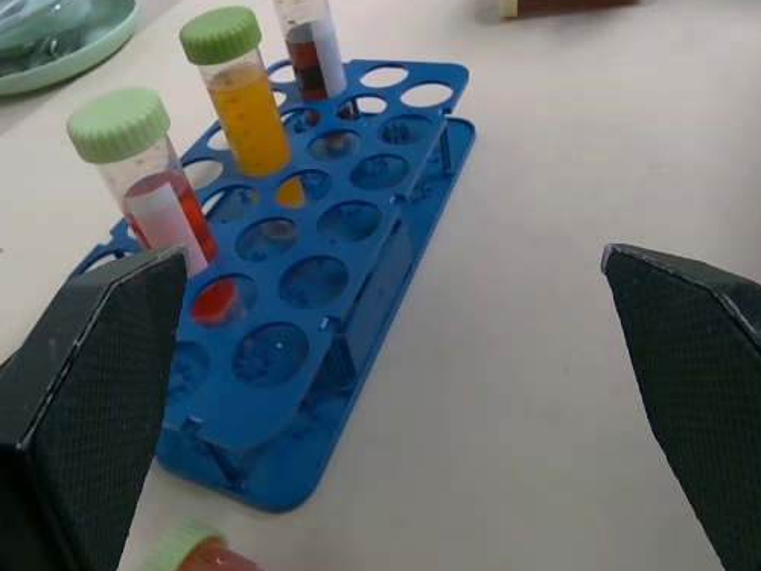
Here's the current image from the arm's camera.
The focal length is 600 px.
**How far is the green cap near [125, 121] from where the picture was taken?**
20.1 centimetres

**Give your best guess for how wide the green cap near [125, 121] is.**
3.2 centimetres

